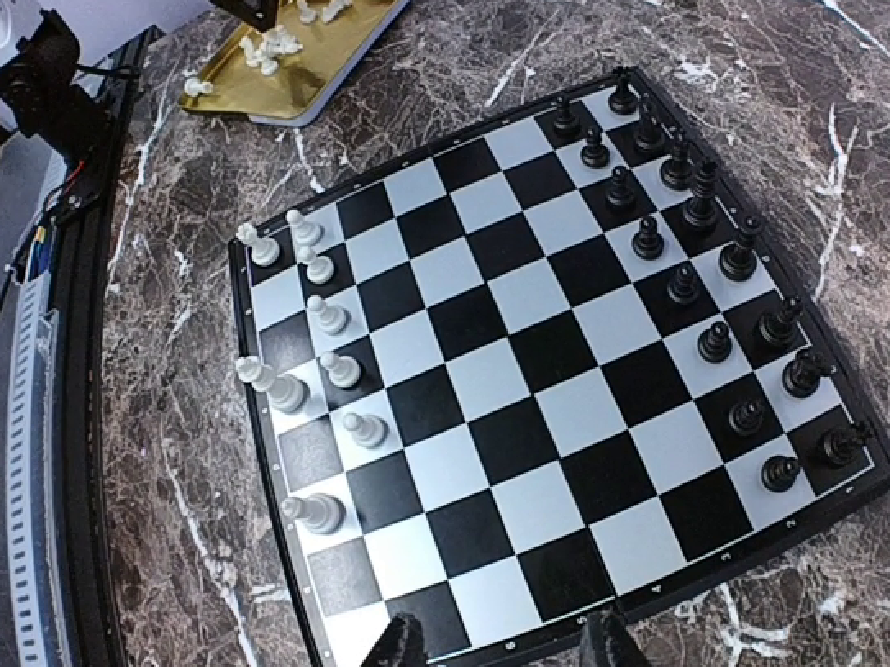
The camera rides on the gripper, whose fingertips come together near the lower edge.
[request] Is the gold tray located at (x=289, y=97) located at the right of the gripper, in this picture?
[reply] No.
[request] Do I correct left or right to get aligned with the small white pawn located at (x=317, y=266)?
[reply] Left.
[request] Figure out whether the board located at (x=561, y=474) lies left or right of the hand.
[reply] Right.
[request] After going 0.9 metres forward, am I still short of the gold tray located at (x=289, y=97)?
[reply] No.
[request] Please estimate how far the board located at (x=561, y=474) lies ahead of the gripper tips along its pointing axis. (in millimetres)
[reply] Roughly 129 millimetres.
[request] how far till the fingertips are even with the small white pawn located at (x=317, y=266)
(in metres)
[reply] Roughly 0.220 metres.
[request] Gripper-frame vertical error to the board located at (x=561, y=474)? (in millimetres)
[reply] Down 61 millimetres.
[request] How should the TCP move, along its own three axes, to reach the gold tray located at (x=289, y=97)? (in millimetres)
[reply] Left 169 millimetres, up 101 millimetres, forward 376 millimetres.
